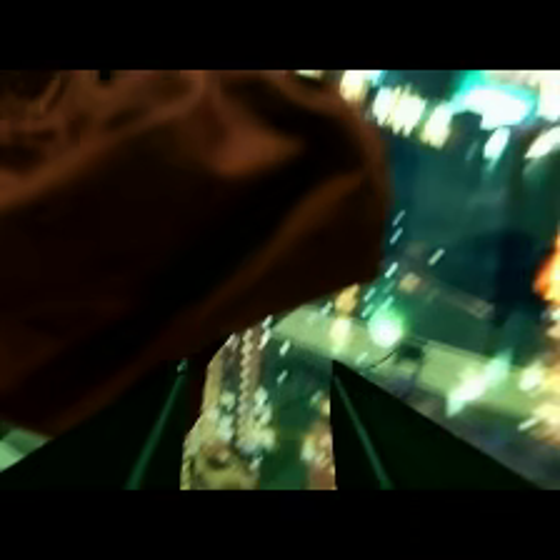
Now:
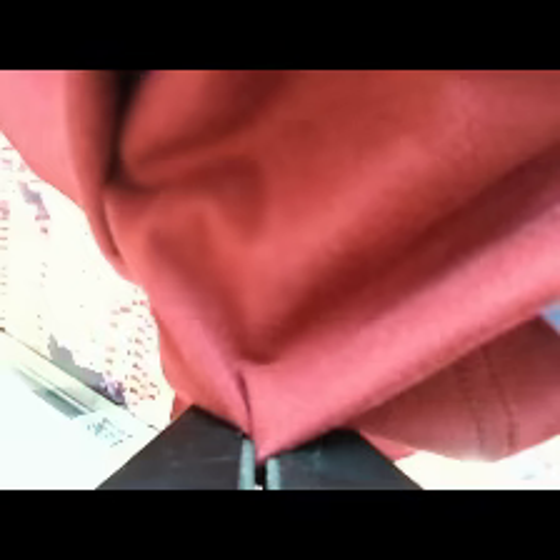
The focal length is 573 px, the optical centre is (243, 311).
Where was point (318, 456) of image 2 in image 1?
on the gripper
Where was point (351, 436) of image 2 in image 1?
on the gripper
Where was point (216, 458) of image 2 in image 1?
on the gripper
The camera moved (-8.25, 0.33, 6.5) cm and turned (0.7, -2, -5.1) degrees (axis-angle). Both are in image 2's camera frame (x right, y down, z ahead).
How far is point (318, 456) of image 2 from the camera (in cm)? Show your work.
Match in image 1: it moves with the camera, so can't triangulate
Depth by eye ≈ 10.4 cm
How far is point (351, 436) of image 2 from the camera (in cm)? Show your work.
Match in image 1: it moves with the camera, so can't triangulate
Depth by eye ≈ 11.1 cm
